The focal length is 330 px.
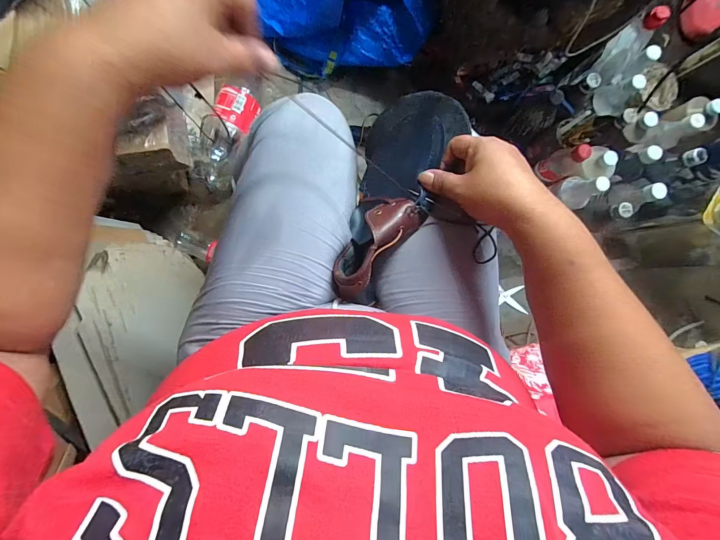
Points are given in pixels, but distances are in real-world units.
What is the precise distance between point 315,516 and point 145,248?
2.094 feet

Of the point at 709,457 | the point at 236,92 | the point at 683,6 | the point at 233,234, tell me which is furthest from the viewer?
the point at 683,6

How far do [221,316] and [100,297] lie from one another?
32.0 cm

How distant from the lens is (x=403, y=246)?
36.0 cm

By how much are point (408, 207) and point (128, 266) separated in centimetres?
50.1

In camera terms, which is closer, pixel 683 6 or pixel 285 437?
pixel 285 437

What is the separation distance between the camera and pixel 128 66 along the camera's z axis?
19.2 centimetres

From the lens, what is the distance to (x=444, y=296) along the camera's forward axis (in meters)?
0.34

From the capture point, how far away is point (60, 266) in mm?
213

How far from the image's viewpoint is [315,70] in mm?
766

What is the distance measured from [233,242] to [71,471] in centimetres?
22.1

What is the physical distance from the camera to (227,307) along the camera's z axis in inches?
12.61

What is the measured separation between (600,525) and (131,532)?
0.605ft

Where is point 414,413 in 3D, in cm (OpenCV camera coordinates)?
(2.8, 7.4, 17.2)

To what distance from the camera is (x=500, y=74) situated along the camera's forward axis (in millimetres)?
739

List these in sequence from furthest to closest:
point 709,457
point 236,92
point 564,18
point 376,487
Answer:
point 236,92, point 564,18, point 709,457, point 376,487

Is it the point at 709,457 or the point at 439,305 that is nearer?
the point at 709,457

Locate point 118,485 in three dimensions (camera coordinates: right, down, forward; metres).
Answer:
(-0.098, 0.087, 0.135)

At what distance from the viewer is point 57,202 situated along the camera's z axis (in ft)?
0.63

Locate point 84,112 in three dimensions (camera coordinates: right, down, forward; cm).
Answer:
(-15.4, -8.8, 18.7)

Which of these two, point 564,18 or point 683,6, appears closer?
point 564,18

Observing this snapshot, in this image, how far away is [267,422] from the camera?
15.4 cm

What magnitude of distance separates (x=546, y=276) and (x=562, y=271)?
14mm
